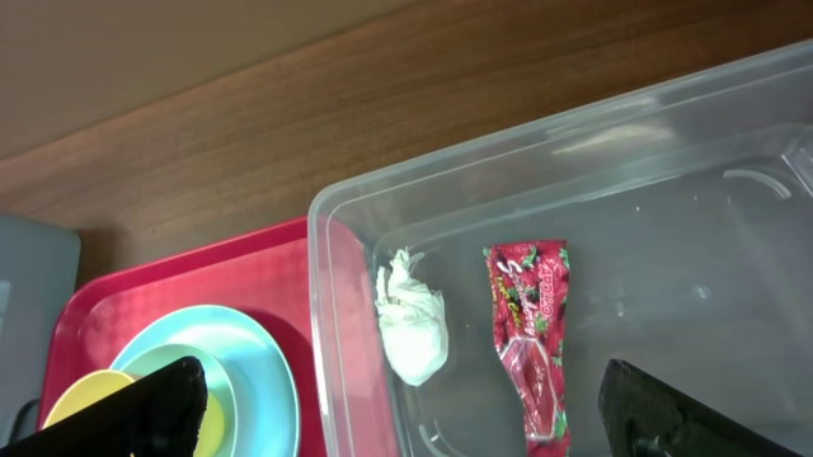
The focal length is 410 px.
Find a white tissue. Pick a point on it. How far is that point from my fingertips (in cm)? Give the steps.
Where the fingertips would meet: at (401, 378), depth ~ 9.5 cm
White tissue: at (408, 304), depth ~ 27.4 cm
Ahead = object depth - fingertip depth = 27.4 - 9.5 = 17.9 cm
Right of the fingertips ~ 0.4 cm
Down from the fingertips ~ 1.6 cm
Total distance = sqrt(ahead**2 + right**2 + down**2) = sqrt(17.9**2 + 0.4**2 + 1.6**2) = 18.0 cm
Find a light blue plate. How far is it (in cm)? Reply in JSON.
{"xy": [210, 328], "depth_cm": 33.6}
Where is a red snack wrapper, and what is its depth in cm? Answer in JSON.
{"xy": [529, 265], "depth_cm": 28.1}
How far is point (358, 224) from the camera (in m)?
0.283
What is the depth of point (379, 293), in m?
0.293
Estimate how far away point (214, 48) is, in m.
0.431
